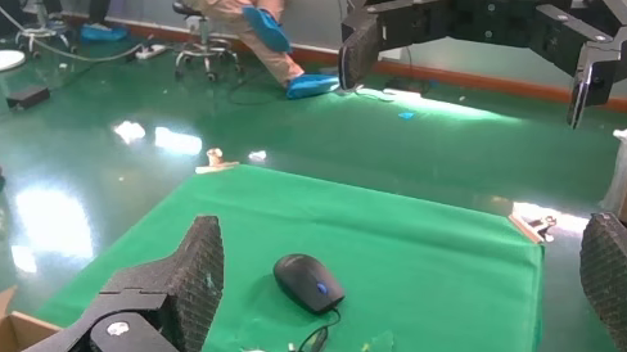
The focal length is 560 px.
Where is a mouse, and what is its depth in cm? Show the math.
Position in the image: (309, 284)
Opposite edges: (282, 257), (333, 308)
Apparent size = √((333 − 282)² + (308 − 257)²) = 72 px
Actual size ≈ 10.3 cm
Distance from the camera = focal length × actual size ÷ apparent size = 560 × 10.3 ÷ 72 = 80.1 cm
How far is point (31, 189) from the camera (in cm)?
138.0
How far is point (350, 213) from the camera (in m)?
0.96
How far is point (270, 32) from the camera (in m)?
1.95
